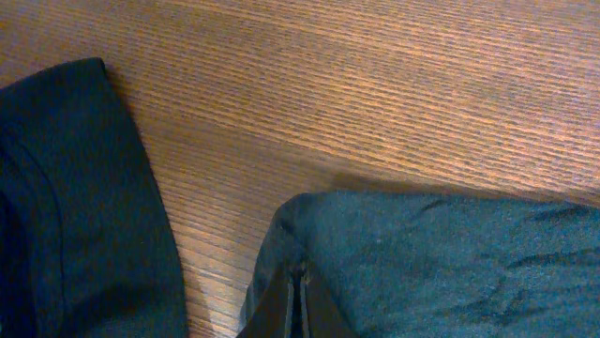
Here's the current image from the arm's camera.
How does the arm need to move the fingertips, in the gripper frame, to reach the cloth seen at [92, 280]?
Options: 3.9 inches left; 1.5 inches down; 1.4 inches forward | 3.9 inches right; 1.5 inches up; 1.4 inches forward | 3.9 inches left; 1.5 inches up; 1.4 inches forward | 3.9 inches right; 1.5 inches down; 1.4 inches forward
3.9 inches left; 1.5 inches down; 1.4 inches forward
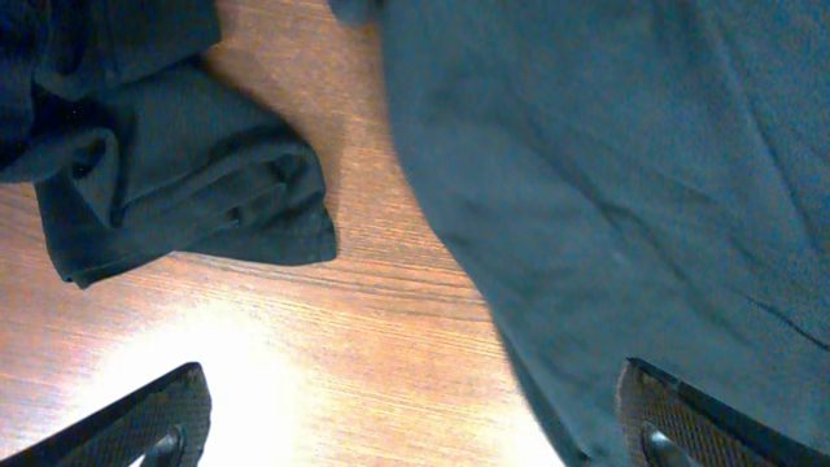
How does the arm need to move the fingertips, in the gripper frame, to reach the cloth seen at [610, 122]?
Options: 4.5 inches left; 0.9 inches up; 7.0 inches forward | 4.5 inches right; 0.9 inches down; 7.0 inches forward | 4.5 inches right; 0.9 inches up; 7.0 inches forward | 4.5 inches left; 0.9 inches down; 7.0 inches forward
4.5 inches right; 0.9 inches up; 7.0 inches forward
